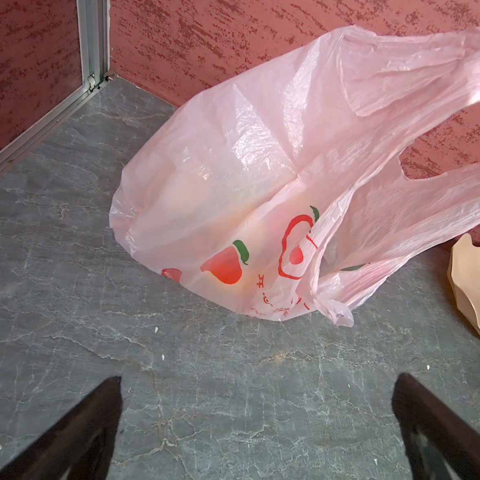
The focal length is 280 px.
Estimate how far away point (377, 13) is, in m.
0.38
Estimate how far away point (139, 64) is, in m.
0.50
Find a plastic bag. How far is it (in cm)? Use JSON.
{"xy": [251, 161], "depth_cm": 23.8}
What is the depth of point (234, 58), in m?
0.46
